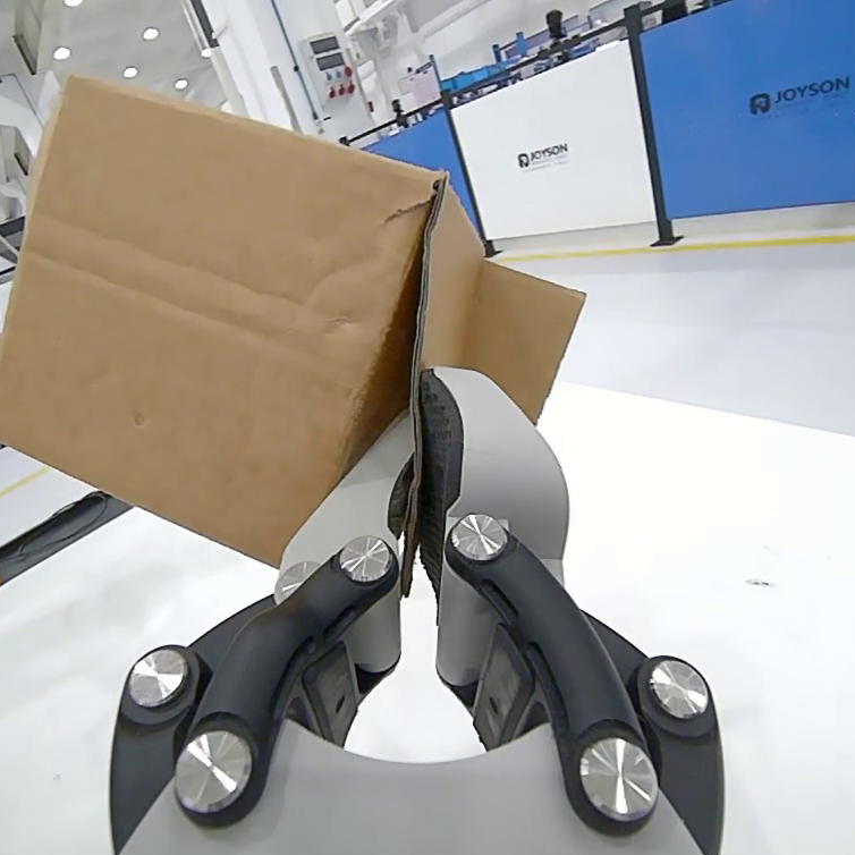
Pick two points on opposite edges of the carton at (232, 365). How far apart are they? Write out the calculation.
Real size ≈ 8.5 cm
Edge pixels: (165, 518), (330, 144)
Apparent size = √((330 - 165)² + (518 - 144)²) = 409 px
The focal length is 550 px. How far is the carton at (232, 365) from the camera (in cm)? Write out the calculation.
Depth = focal length · real size / apparent size = 550 · 8.5 / 409 = 11.4 cm
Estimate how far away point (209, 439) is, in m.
0.117
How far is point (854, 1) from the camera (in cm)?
189.1
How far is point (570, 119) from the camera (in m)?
3.047
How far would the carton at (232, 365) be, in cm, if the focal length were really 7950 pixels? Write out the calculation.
Depth = focal length · real size / apparent size = 7950 · 8.5 / 409 = 165.2 cm
